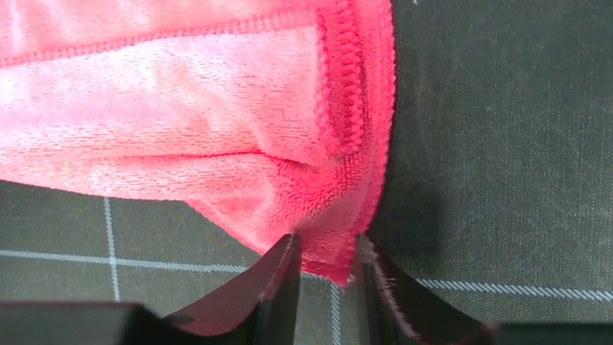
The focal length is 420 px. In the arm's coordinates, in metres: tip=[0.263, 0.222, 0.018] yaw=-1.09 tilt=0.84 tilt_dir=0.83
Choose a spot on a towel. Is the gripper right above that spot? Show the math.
Towel: pixel (213, 75)
Spot straight below the gripper: (328, 248)
Error right in the picture: about -0.030 m
Error up in the picture: about 0.057 m
Picture right, in the arm's axes = (cos(yaw), sin(yaw)) = (cos(-1.09), sin(-1.09)) = (0.462, -0.887)
Picture up, in the arm's axes = (-sin(yaw), cos(yaw)) = (0.887, 0.462)
Move = error right * picture right + error up * picture up = -0.030 * (0.462, -0.887) + 0.057 * (0.887, 0.462) = (0.037, 0.053) m
Goal = tip + move = (0.263, 0.222) + (0.037, 0.053) = (0.300, 0.275) m
Length of the move = sqrt(0.037^2 + 0.053^2) = 0.065 m
Lined up (within 0.02 m)? 0.065 >= 0.02, so no
